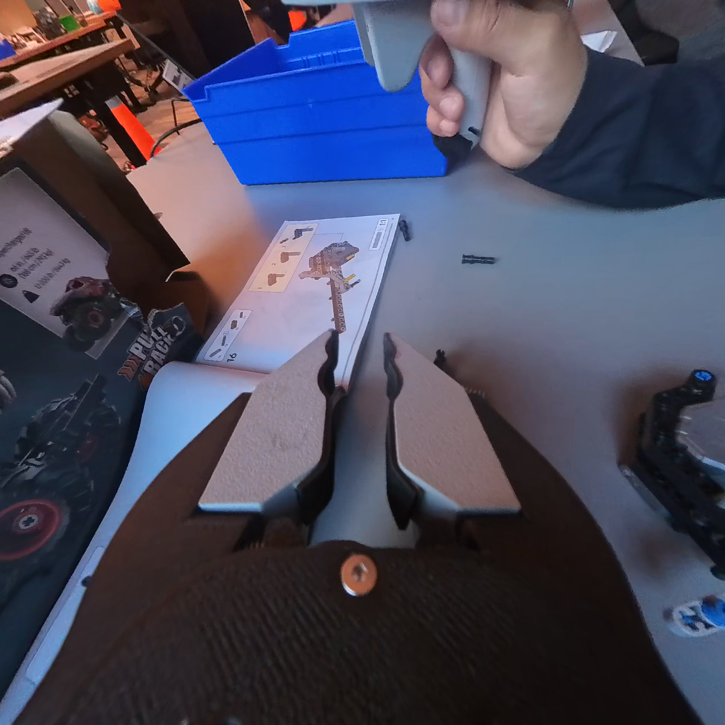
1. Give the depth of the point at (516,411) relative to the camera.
~17.2 cm.
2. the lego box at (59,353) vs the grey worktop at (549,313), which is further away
The grey worktop.
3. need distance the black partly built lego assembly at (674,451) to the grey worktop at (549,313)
~10.7 cm.
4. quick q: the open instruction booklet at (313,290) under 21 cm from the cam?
No.
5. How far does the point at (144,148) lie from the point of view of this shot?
~236.1 cm.
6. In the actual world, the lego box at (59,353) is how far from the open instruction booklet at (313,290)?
~16.4 cm.
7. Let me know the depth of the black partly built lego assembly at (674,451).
~12.1 cm.
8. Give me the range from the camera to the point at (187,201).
~41.1 cm.
